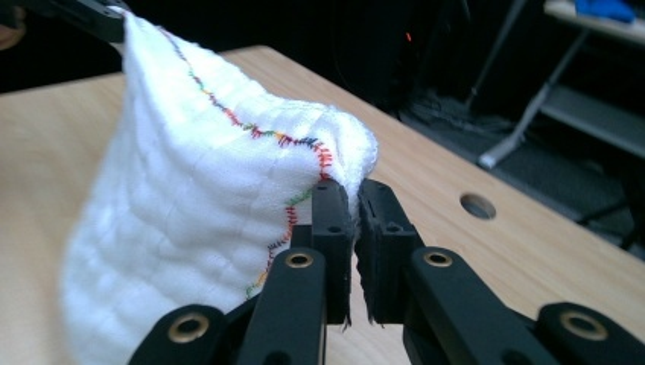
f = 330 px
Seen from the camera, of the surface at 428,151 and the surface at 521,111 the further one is the surface at 521,111.
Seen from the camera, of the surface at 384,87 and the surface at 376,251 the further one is the surface at 384,87.
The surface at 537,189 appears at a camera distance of 1.69 m.
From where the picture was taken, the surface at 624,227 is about 1.56 m away.
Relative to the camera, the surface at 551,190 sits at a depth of 1.70 m.
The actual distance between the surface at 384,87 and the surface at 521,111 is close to 1.06 m.
